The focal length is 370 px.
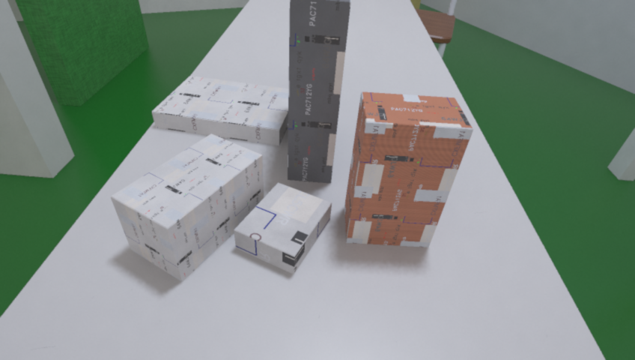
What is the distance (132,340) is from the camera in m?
0.312

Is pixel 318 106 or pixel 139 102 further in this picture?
pixel 139 102

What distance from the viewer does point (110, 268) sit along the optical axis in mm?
366

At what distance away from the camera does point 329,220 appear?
431 millimetres

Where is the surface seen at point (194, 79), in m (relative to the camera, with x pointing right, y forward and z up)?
(-0.213, 0.640, 0.173)

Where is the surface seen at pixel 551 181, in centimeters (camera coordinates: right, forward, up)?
(102.0, 161.5, -0.8)

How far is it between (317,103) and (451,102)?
142 mm

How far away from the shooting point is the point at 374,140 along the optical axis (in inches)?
12.78

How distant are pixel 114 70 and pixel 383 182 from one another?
88.61 inches

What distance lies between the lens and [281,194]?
0.422m

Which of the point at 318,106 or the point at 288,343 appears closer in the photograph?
the point at 288,343

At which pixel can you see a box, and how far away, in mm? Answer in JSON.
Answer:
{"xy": [403, 167], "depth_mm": 343}

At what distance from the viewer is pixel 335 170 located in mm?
511

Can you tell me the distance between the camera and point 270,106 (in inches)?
22.95

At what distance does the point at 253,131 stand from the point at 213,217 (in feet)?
0.682

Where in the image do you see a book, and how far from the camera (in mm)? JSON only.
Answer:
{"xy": [226, 110], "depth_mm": 565}

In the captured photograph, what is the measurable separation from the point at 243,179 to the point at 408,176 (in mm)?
167

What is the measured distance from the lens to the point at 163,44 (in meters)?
2.574

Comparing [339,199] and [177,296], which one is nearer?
[177,296]
